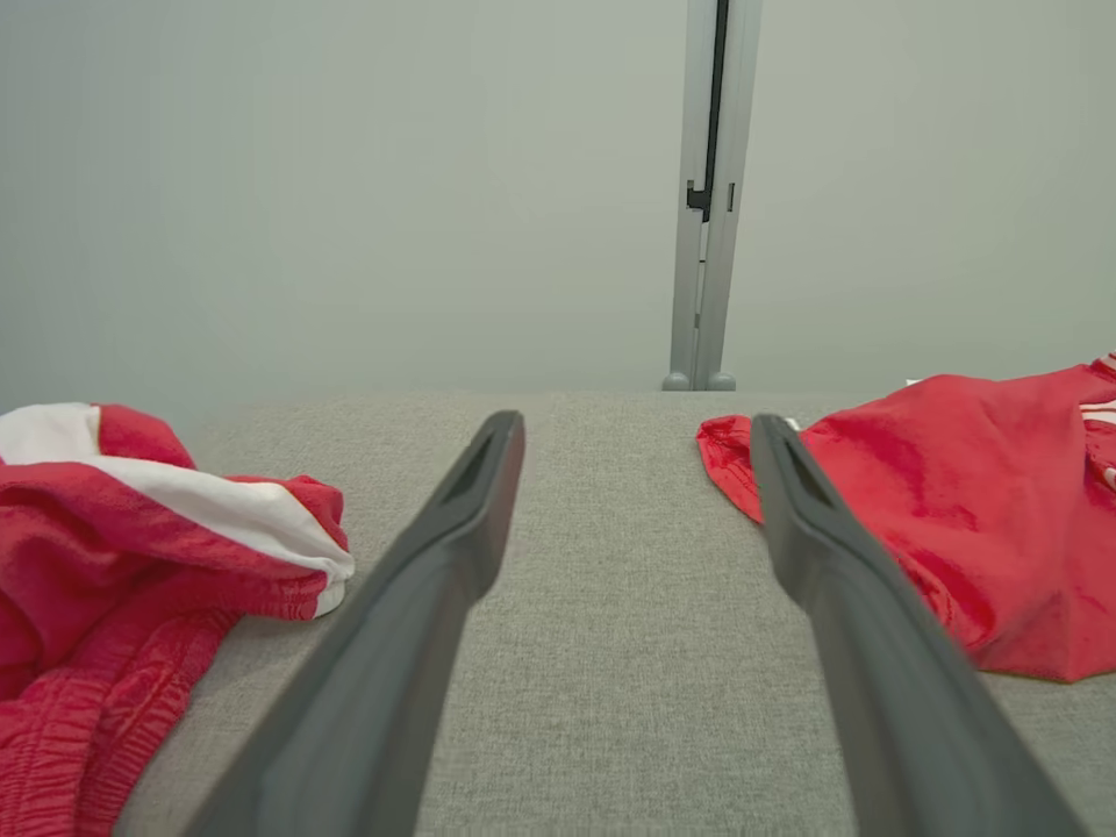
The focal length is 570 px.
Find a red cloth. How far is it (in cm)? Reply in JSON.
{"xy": [1077, 585], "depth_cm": 26.1}
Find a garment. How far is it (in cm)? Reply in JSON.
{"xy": [79, 559], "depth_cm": 18.4}
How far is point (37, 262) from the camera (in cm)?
70.0
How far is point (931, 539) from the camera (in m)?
0.26
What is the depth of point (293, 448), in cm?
39.4
